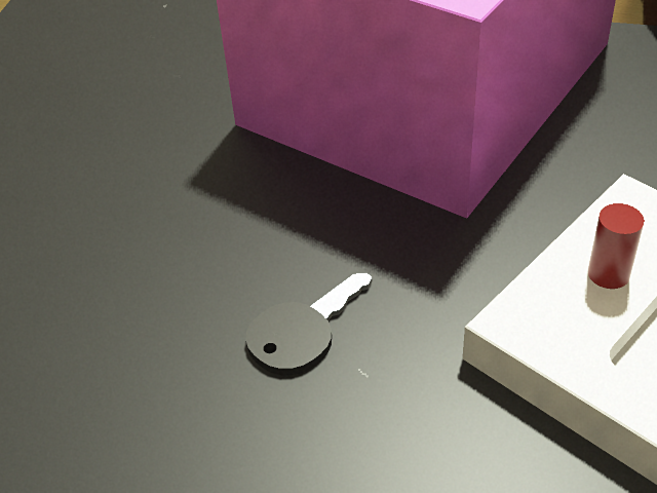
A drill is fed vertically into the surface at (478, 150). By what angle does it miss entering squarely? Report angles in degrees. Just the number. 90
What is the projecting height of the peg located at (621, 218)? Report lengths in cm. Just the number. 2.2
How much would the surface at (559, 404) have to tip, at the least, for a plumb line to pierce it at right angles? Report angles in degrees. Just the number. 90
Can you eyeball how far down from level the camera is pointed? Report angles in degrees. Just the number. 45
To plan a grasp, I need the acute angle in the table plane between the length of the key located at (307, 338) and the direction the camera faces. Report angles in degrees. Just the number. 50
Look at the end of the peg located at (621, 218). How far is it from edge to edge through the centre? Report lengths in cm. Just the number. 1.2
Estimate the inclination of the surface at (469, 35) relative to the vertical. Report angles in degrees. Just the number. 0
